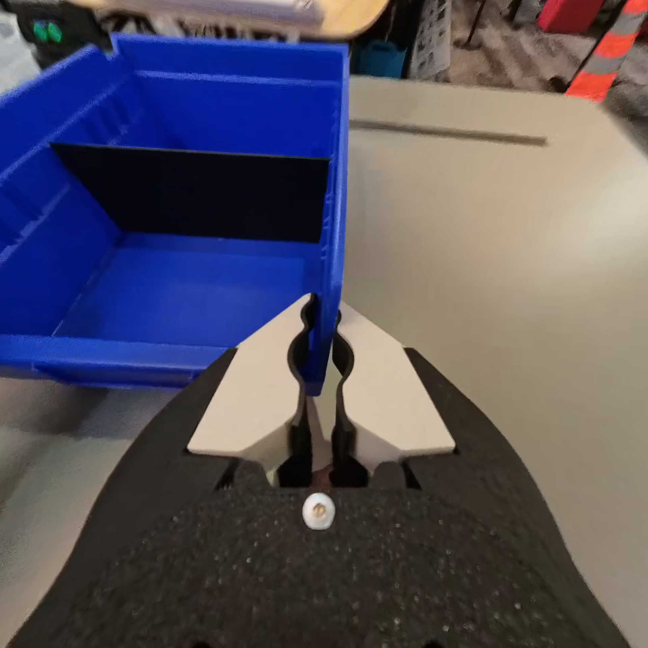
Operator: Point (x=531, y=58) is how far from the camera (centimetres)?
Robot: Approximately 240.8 centimetres
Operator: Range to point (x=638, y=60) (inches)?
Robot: Approximately 97.3 inches
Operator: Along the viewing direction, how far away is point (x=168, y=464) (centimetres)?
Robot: Approximately 6.1 centimetres
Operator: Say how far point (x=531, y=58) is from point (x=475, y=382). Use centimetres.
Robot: Approximately 368.1 centimetres
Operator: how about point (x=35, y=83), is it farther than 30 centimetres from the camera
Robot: No
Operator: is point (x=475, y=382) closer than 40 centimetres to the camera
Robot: Yes
